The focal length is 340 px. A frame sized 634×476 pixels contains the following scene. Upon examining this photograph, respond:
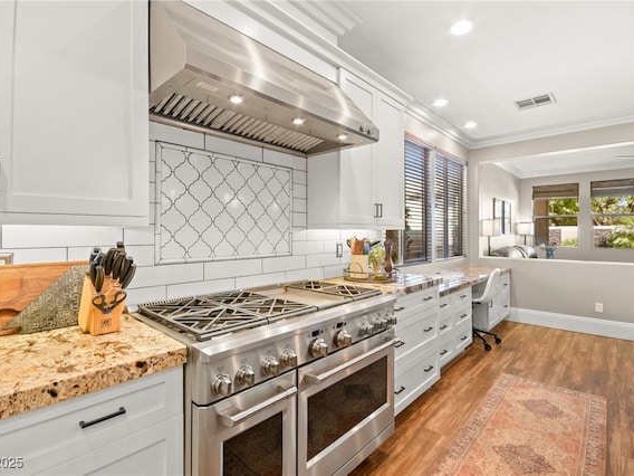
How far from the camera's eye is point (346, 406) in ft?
5.63

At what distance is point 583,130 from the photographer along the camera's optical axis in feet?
14.6

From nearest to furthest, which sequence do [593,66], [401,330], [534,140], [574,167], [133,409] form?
[133,409], [401,330], [593,66], [534,140], [574,167]

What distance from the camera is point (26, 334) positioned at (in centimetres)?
122

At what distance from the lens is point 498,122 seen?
14.4 ft

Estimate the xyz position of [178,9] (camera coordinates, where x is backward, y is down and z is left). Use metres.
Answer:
(-1.41, -0.95, 0.58)

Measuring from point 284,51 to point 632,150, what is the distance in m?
6.60

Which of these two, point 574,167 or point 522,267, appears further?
point 574,167

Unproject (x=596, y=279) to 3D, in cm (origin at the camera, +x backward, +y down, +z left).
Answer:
(-452, 56, -373)

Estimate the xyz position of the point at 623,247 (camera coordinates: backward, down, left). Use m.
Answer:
(-6.86, 0.19, -6.19)

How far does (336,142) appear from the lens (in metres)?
2.16

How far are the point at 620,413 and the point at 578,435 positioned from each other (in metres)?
0.57

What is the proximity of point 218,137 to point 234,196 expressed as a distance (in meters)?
0.35

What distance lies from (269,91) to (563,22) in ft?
7.62

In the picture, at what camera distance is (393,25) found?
2.39 m

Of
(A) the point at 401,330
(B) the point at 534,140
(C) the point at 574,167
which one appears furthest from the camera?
(C) the point at 574,167

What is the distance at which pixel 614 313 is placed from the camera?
439 cm

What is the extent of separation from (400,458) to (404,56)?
2.94 meters

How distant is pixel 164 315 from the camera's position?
1.43 meters

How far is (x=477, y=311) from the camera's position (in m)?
4.29

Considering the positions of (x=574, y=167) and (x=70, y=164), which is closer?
(x=70, y=164)

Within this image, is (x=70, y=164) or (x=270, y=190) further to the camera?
(x=270, y=190)

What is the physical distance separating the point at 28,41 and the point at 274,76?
88 centimetres
